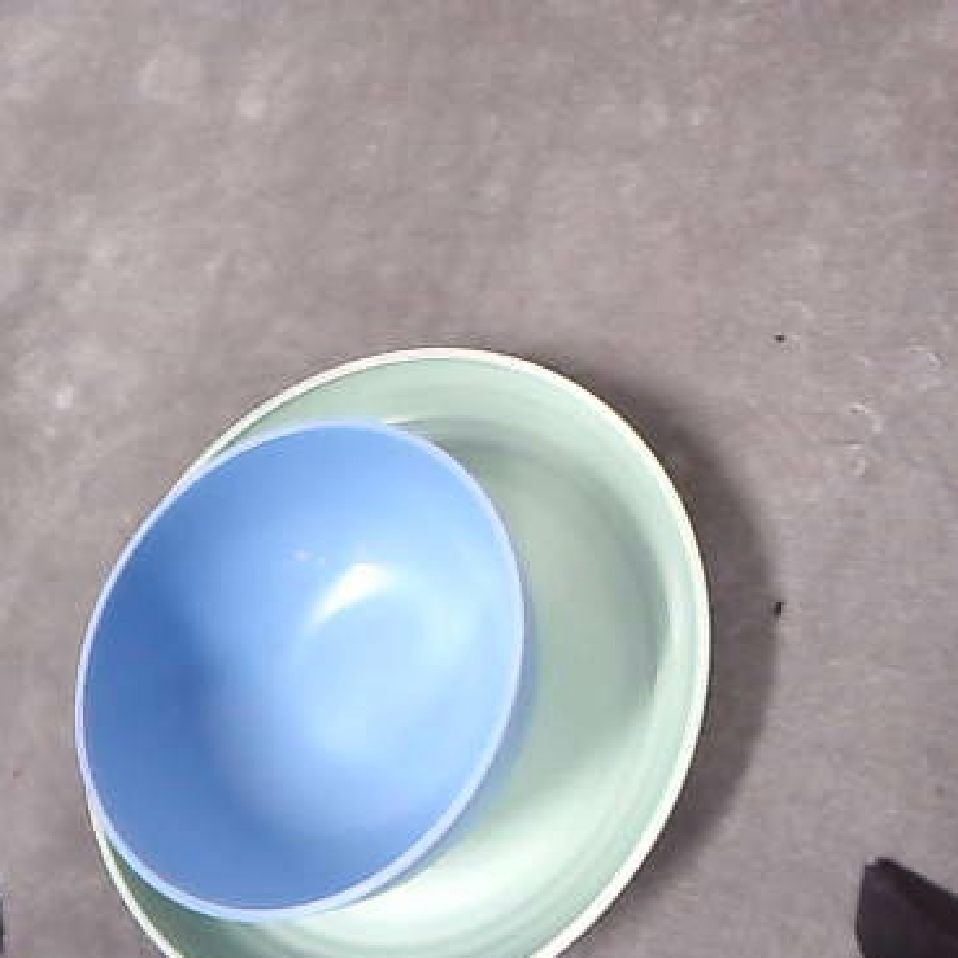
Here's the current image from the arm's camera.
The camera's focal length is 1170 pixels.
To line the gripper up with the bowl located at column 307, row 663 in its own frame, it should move 0.038 m to the left and 0.072 m down.
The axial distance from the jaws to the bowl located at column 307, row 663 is 0.229 m.
